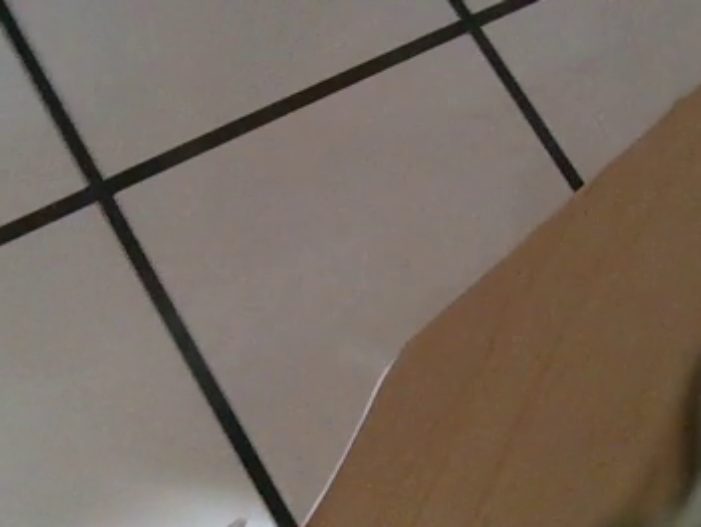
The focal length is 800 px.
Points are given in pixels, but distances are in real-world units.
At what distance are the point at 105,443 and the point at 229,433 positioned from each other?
2.5 centimetres

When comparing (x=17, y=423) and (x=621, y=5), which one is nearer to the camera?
(x=17, y=423)

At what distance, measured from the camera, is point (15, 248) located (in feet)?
0.54

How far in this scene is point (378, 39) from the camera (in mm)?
195

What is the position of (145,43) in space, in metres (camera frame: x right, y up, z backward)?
(-0.047, 0.050, -0.184)

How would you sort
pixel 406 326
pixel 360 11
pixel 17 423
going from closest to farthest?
1. pixel 17 423
2. pixel 406 326
3. pixel 360 11

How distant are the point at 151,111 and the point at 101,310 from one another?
47mm

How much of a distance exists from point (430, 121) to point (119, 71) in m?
0.07

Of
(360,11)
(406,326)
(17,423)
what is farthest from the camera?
(360,11)

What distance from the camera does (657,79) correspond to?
0.679 ft

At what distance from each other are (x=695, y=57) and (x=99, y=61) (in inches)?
5.98

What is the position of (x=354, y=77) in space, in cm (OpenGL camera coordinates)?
(0.1, 4.4, -19.1)

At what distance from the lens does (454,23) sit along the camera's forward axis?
201 mm

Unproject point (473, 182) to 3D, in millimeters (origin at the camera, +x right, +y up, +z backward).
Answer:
(29, 19, -188)

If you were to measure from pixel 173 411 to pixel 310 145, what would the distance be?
6.7cm

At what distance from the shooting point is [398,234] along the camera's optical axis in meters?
0.18

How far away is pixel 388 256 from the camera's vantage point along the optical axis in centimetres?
17.9

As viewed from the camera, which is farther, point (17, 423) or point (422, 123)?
point (422, 123)

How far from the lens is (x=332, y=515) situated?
0.15 m

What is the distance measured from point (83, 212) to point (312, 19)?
72mm

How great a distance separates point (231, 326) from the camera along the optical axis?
168 mm

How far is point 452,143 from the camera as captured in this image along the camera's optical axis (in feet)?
0.62
